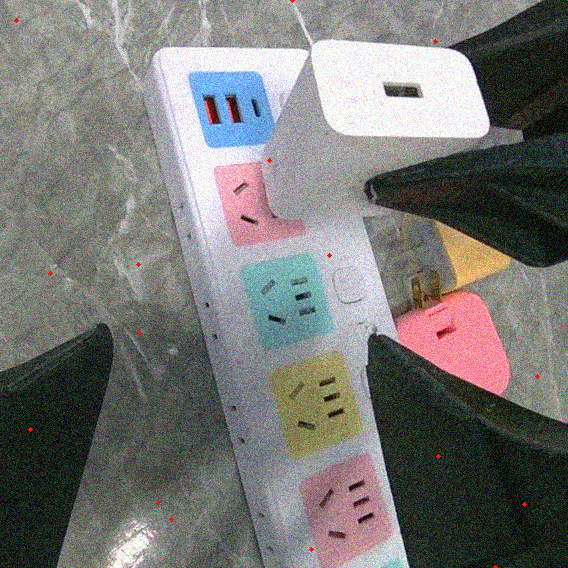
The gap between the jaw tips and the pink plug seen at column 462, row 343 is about 5.5 inches.
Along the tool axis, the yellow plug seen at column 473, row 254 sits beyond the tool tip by 3.2 inches.
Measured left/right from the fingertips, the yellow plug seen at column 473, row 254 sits 4.5 inches right.
